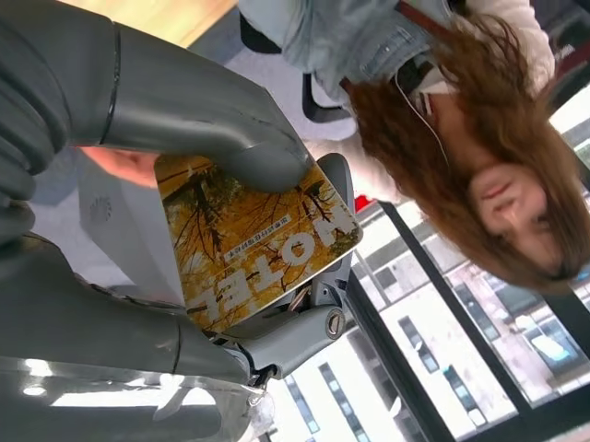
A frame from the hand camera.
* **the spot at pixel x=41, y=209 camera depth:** 2.01 meters
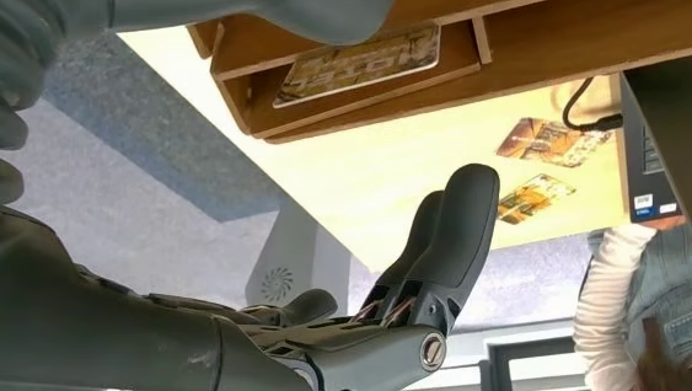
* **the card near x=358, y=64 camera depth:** 0.17 meters
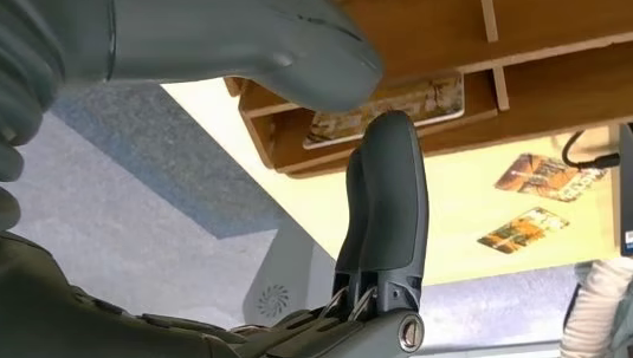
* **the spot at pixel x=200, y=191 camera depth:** 1.97 meters
